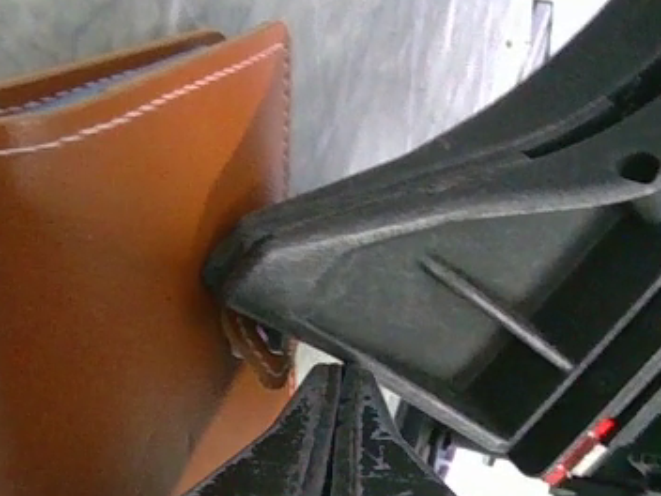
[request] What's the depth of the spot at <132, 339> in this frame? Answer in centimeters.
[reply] 11.8cm.
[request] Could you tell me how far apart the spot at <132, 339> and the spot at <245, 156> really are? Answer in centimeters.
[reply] 3.8cm.
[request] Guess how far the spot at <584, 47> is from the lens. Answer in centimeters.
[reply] 17.5cm.
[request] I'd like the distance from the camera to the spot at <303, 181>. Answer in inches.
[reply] 8.2in.
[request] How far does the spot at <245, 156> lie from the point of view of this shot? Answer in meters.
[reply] 0.138m.
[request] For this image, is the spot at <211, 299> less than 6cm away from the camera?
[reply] No.
